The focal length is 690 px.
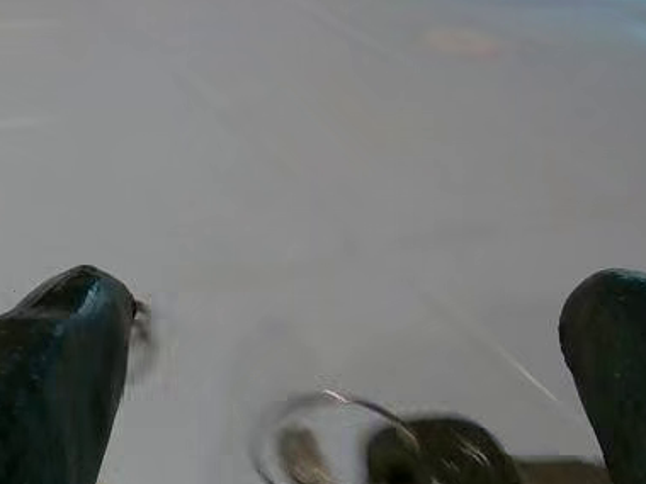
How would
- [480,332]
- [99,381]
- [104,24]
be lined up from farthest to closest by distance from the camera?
[104,24], [480,332], [99,381]

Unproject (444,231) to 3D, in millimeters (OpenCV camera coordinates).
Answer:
(41, -3, 234)

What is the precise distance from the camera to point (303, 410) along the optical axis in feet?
0.539

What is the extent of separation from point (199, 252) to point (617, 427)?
0.143 metres

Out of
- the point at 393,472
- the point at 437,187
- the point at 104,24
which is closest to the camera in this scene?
the point at 393,472

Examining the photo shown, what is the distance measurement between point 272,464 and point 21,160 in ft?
0.505

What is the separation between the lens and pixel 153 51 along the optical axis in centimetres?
33.8

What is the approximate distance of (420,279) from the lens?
21.1 centimetres

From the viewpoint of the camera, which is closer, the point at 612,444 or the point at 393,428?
the point at 612,444

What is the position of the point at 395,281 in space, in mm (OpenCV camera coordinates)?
(22, 12, 209)

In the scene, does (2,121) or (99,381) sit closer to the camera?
(99,381)

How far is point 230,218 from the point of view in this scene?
0.741ft

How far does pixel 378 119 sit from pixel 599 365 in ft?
0.714

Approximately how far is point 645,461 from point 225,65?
0.287m

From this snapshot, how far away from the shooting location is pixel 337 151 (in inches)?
10.69

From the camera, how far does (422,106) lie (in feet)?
1.043

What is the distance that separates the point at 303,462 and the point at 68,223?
11.3 centimetres

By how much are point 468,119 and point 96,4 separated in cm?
22.5

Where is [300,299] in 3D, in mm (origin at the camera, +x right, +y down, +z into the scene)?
(-7, 17, 197)

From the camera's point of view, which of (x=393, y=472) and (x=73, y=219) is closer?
(x=393, y=472)

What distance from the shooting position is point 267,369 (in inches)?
6.84

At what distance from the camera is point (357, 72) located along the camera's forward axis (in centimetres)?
34.3

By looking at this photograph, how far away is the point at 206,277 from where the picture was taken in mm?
200
